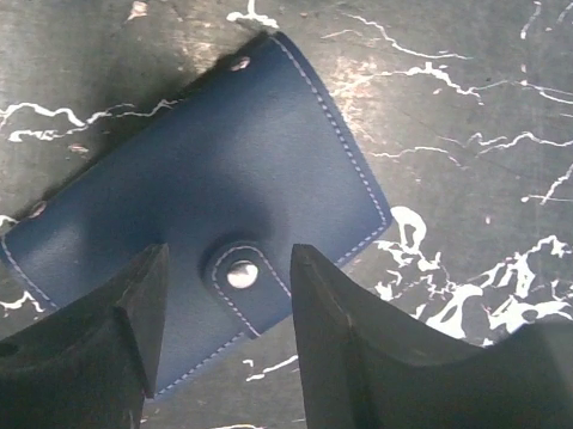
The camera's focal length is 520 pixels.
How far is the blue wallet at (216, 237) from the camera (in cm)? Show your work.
Physical size: about 7.6 cm
Endpoints: (136, 136), (282, 319)
Size in the image = sqrt((282 - 136)^2 + (319 - 136)^2) = 234 px
Distance from the camera = focal length * physical size / size in the image = 520 * 7.6 / 234 = 16.9 cm
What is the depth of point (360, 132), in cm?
18.0
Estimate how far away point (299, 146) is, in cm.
15.4
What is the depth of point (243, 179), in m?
0.154
